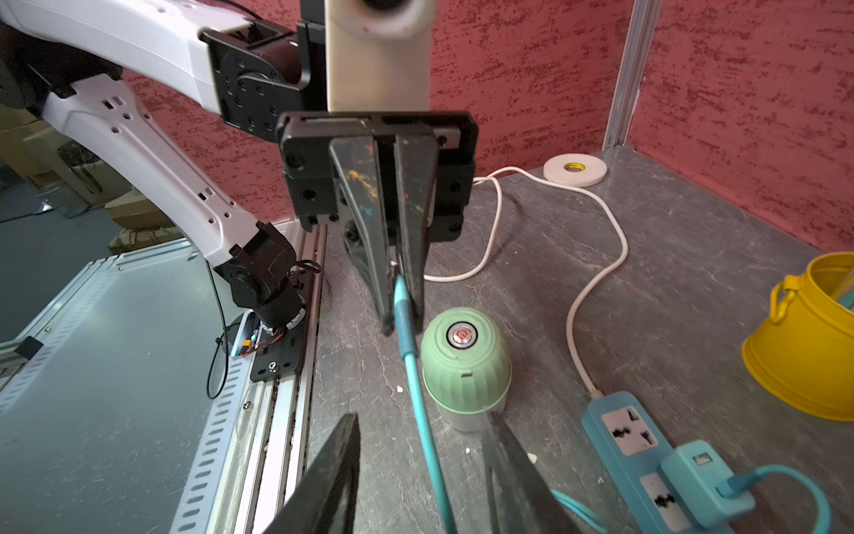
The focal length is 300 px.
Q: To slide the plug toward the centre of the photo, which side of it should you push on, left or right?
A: Right.
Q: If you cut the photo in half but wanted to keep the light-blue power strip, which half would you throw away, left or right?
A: Left.
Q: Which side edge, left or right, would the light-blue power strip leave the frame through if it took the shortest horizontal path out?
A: Right.
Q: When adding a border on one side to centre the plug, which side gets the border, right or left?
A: Right.
